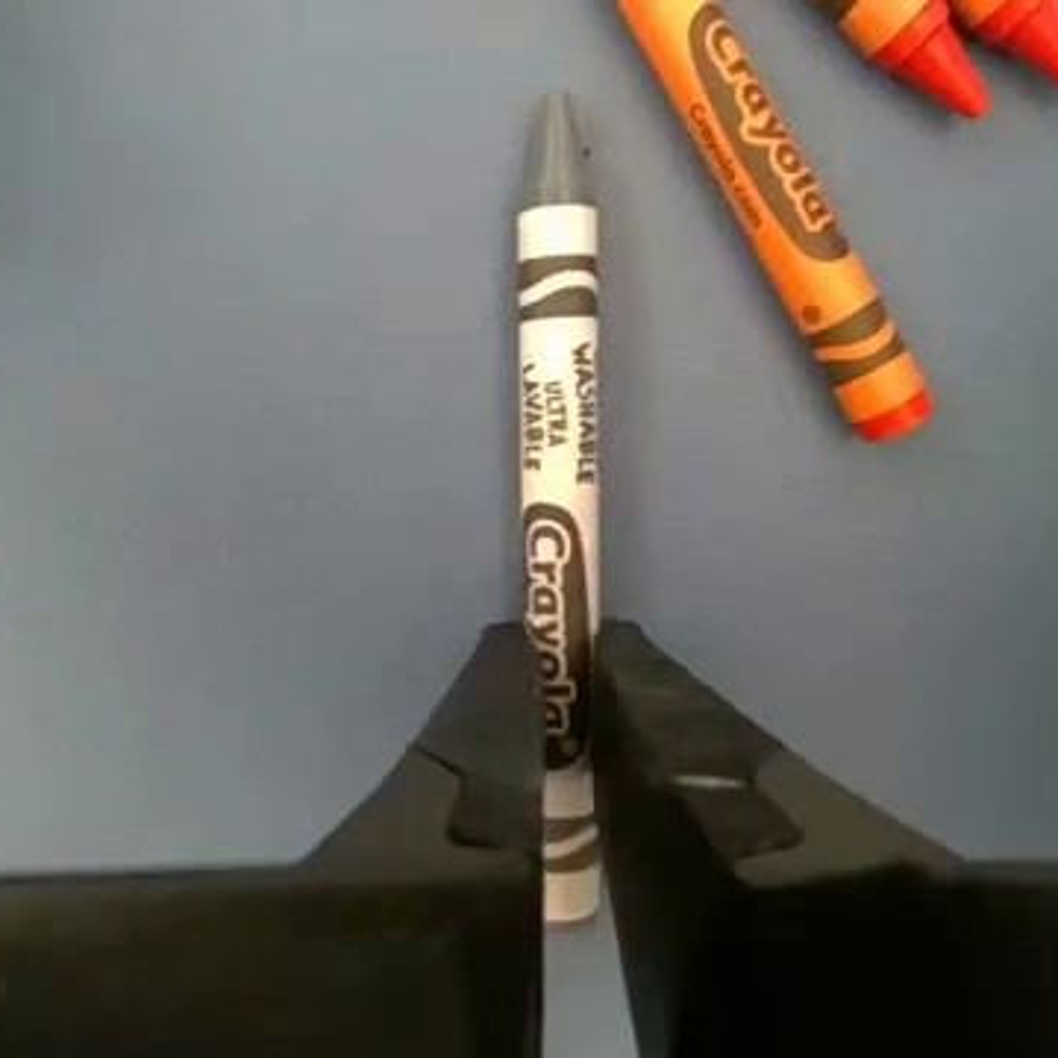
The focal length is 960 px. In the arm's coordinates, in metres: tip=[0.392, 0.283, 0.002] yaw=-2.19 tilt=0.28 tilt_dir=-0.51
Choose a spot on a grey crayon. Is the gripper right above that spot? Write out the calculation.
Grey crayon: pixel (553, 351)
Going straight down, the gripper lands at: (562, 683)
Offset right in the image ~ -0.002 m
Offset up in the image ~ 0.037 m
Image right, in the arm's axes = (cos(yaw), sin(yaw)) = (cos(-2.19), sin(-2.19)) = (-0.580, -0.814)
Image up, in the arm's axes = (-sin(yaw), cos(yaw)) = (0.814, -0.580)
Move = offset right * image right + offset up * image up = -0.002 * (-0.580, -0.814) + 0.037 * (0.814, -0.580) = (0.031, -0.020) m
Goal = tip + move = (0.392, 0.283) + (0.031, -0.020) = (0.423, 0.263) m
Distance to move = sqrt(0.031**2 + (-0.020)**2) = 0.037 m
Lined up (within 0.02 m)? 0.037 >= 0.02, so no
